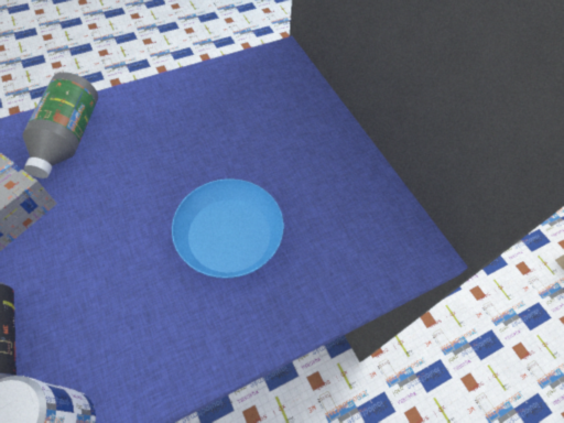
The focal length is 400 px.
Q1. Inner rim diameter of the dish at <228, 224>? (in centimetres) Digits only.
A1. 14.2

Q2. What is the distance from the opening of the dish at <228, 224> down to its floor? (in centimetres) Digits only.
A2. 2.7

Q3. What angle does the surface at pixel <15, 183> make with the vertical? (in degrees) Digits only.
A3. 90

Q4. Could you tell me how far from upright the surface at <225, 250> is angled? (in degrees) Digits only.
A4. 90

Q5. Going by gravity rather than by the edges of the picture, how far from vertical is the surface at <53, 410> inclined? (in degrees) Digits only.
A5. 0

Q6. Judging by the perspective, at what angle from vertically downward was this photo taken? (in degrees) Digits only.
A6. 30

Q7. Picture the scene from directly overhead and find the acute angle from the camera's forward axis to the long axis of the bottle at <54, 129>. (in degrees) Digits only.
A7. 0

